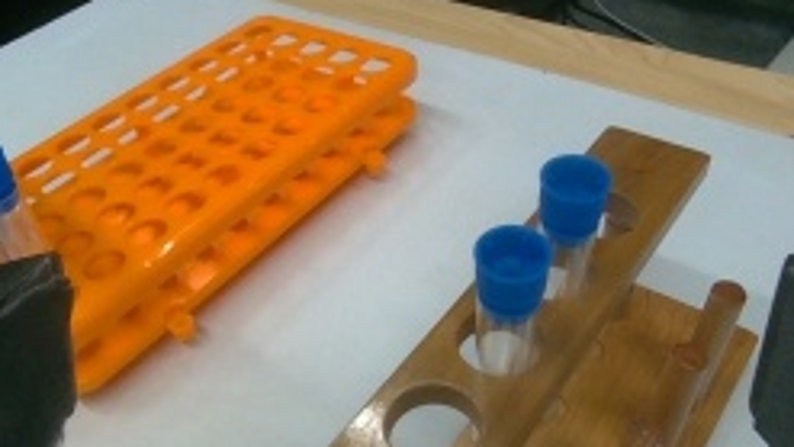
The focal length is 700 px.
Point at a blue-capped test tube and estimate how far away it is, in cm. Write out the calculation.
Pixel: (512, 249)
Endpoints: (477, 299), (541, 299)
Span in pixels = 541 - 477 = 64 px
True span ≈ 1.3 cm
Distance from the camera = focal length · true span / span in pixels = 700 · 1.3 / 64 = 14.2 cm
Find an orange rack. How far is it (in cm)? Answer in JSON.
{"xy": [168, 184], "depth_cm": 32.2}
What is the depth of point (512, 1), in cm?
167.5
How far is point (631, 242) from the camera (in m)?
0.201
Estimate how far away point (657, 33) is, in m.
1.708
